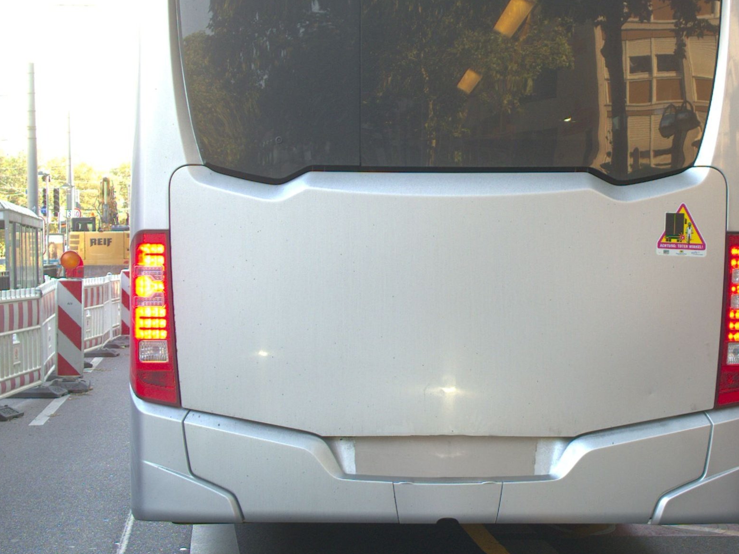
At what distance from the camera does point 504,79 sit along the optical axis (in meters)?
6.27

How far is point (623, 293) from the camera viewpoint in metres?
6.26

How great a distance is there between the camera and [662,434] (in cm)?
630

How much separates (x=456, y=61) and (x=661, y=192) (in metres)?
0.94

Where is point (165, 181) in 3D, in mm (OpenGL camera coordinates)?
(-787, 366, -6288)

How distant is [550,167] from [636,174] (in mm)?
339

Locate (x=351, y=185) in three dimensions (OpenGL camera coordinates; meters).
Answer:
(-0.07, 0.35, -6.26)

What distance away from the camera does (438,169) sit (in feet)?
20.6

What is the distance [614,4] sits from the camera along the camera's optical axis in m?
6.25

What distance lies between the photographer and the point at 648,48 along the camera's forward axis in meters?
6.28

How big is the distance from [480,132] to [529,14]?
0.49 metres

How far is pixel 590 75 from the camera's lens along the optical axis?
6.27m

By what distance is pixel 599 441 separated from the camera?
246 inches

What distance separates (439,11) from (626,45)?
729 millimetres

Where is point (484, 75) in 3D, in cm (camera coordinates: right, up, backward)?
(44, 77, -627)

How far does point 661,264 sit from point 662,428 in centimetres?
63

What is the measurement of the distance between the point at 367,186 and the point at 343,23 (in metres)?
0.63

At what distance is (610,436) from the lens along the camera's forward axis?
247 inches
